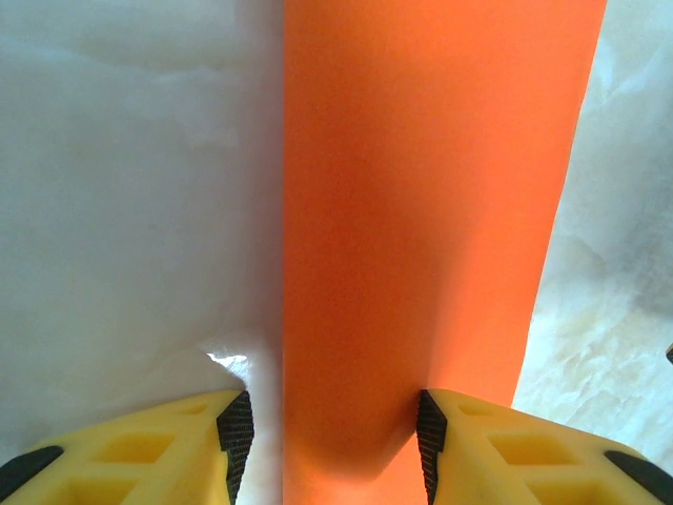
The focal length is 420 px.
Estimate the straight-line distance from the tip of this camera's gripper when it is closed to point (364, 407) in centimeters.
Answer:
1.1

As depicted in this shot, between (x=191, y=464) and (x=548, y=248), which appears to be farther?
(x=548, y=248)

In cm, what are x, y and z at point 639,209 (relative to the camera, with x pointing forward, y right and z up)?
(14.4, 10.9, 1.6)

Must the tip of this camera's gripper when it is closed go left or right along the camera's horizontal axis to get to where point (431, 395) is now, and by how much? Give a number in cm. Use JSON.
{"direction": "right", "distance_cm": 2.1}

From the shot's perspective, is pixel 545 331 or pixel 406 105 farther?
pixel 545 331

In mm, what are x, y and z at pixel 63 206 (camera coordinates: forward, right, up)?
(64, -42, 8)

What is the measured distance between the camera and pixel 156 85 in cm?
6.4

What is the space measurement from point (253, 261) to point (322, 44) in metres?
0.042

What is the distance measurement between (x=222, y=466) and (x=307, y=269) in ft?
0.138

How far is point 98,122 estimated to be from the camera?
6.3 cm

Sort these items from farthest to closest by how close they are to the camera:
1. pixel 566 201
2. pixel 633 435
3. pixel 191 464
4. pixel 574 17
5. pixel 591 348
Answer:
pixel 633 435 > pixel 591 348 > pixel 566 201 > pixel 574 17 > pixel 191 464

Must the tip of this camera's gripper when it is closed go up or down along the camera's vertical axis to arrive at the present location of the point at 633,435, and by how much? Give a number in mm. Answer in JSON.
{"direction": "down", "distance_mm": 60}

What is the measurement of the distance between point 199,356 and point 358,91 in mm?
60

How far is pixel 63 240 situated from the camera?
0.215 feet

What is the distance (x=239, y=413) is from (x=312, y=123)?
61 mm

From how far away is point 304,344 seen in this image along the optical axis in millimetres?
91

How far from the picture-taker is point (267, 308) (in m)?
0.087

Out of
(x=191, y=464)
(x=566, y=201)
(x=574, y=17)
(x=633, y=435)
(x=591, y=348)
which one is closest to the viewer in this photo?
(x=191, y=464)

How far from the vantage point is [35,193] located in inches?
2.43

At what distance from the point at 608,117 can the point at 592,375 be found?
0.107 metres

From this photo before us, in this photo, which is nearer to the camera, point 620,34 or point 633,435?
point 620,34

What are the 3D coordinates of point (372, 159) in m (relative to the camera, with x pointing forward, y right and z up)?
(0.083, 0.009, 0.019)

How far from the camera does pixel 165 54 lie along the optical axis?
64 mm

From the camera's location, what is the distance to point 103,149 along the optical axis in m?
0.064

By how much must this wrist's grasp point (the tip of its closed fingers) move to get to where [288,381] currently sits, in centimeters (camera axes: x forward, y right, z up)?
(0.1, -1.0, 0.6)

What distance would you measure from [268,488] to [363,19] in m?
0.109

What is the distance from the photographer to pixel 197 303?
80 millimetres
